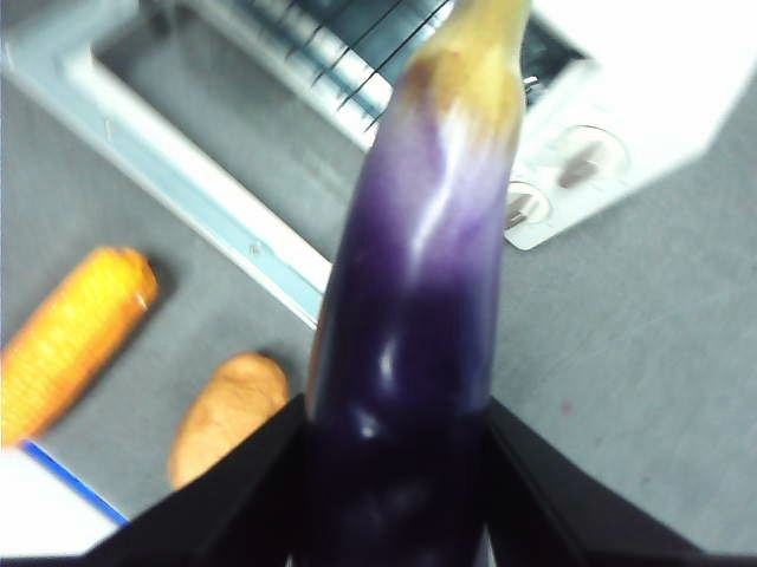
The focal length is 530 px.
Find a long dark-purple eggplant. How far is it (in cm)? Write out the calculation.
Location: (414, 308)
Edge pixels: (331, 274), (497, 290)
Size in pixels = √((497 − 331)² + (290 − 274)²) = 167 px
True size ≈ 2.8 cm
Distance from the camera = focal length × true size ÷ size in pixels = 530 × 2.8 ÷ 167 = 8.9 cm
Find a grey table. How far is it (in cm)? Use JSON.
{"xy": [639, 353], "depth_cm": 46.7}
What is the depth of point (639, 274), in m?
0.487
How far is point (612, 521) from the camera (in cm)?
7.1
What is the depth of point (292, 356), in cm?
38.1
